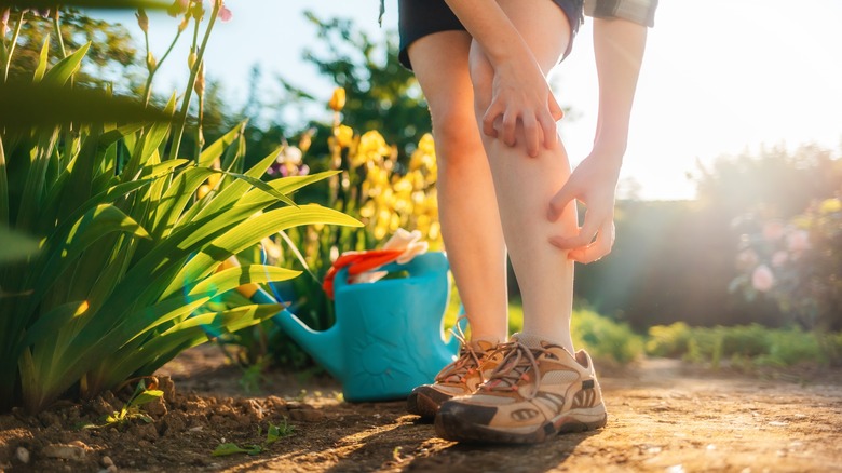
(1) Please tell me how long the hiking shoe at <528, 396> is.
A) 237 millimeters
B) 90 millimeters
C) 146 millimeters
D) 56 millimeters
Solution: A) 237 millimeters
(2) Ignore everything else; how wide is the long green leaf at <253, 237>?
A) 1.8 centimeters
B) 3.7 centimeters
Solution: B) 3.7 centimeters
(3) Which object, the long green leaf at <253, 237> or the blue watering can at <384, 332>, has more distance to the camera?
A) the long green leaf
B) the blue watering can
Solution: B) the blue watering can
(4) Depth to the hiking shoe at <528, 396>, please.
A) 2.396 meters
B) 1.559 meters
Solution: B) 1.559 meters
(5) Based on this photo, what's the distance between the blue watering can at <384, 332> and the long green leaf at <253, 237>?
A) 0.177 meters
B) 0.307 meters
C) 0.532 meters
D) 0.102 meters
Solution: C) 0.532 meters
